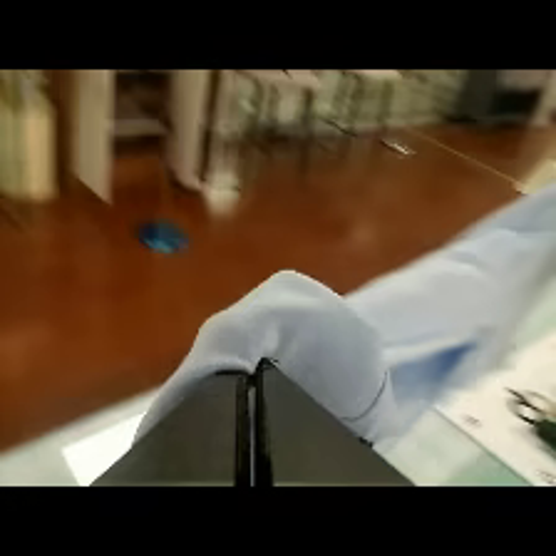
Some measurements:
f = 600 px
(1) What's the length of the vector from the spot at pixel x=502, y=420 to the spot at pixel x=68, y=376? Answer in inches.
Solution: I'd say 30.5 inches.
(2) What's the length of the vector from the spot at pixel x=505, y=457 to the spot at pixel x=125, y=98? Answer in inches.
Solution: I'd say 62.8 inches.
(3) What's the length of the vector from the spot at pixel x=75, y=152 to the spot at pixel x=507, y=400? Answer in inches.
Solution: I'd say 47.5 inches.
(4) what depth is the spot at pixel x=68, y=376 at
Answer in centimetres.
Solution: It's about 97.6 centimetres away.
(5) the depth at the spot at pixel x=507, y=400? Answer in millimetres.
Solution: Roughly 1147 millimetres.
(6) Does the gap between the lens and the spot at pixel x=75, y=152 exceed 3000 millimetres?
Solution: No
